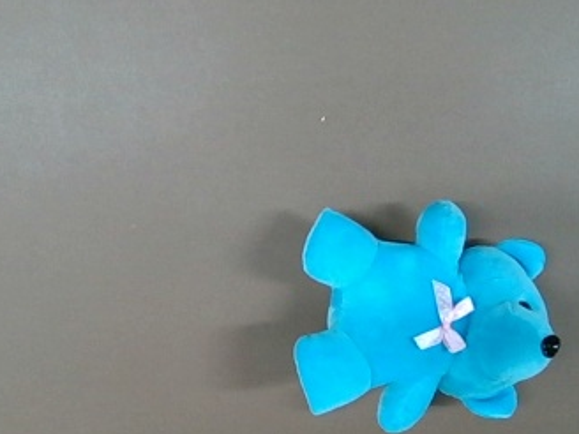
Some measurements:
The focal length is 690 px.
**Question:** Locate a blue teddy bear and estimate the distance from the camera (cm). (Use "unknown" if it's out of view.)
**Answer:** 424,318, 51.4cm

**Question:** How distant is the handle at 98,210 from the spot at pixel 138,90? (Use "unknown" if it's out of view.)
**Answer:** unknown

